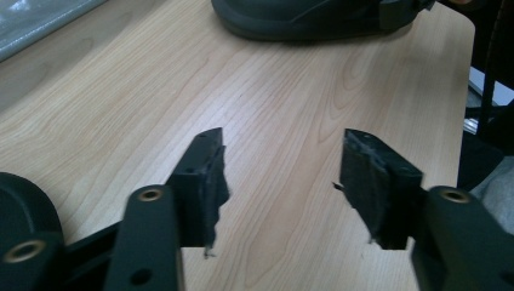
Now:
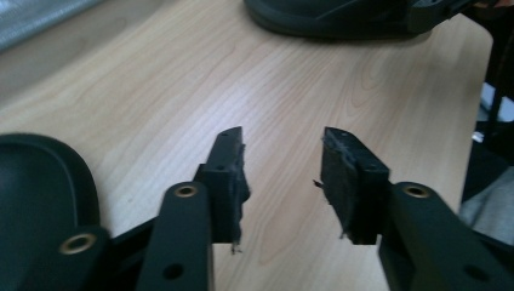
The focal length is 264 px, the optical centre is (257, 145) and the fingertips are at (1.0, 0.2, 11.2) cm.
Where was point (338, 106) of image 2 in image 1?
[321, 109]
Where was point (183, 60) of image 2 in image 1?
[154, 76]
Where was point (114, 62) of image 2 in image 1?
[81, 85]
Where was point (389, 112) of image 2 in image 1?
[375, 110]
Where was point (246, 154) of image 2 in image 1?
[225, 169]
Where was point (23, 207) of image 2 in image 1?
out of view
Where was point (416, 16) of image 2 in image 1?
[387, 11]
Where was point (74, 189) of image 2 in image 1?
[34, 228]
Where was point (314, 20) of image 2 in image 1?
[289, 23]
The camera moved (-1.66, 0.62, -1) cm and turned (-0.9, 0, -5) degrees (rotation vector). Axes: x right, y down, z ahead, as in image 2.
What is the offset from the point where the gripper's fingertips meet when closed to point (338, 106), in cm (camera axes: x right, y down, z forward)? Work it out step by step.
Same point in image 1: (321, 109)
Lens distortion: small
With the camera's turn undone = (321, 109) rotated by (0.9, 0, 5) degrees = (324, 111)
Disparity in x = 324 - 338 = -14 px
Pixels from centre = 324 - 257 = 67 px
Depth = (focal length * move right - pixels from centre * move ahead) / disparity = (264 * (-1.66) - 67 * (-1)) / (-14) = (-438.24 - (-67)) / (-14) = -371.24 / (-14) = 26.5 cm
Right of the camera = (x - centre x) * depth / focal length = (338 - 257) * 26.5 / 264 = 8.1 cm
Down from the camera = (y - centre y) * depth / focal length = (106 - 145) * 26.5 / 264 = -3.9 cm
From the fingertips = (right, down, depth) - fingertips = (8.1, -3.9, 26.5) - (1.0, 0.2, 11.2) = (7.1, -4.1, 15.3) cm
Is that point where the fingertips would close? no
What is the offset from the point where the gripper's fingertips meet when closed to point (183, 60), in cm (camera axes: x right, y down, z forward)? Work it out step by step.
Same point in image 1: (154, 76)
Lens distortion: small
With the camera's turn undone = (154, 76) rotated by (0.9, 0, 5) degrees = (160, 63)
Disparity in x = 160 - 183 = -23 px
Pixels from centre = 160 - 257 = -97 px
Depth = (focal length * move right - pixels from centre * move ahead) / disparity = (264 * (-1.66) - (-97) * (-1)) / (-23) = (-438.24 - 97) / (-23) = -535.24 / (-23) = 23.3 cm
Right of the camera = (x - centre x) * depth / focal length = (183 - 257) * 23.3 / 264 = -6.5 cm
Down from the camera = (y - centre y) * depth / focal length = (60 - 145) * 23.3 / 264 = -7.5 cm
From the fingertips = (right, down, depth) - fingertips = (-6.5, -7.5, 23.3) - (1.0, 0.2, 11.2) = (-7.5, -7.7, 12.1) cm
Is that point where the fingertips would close? no
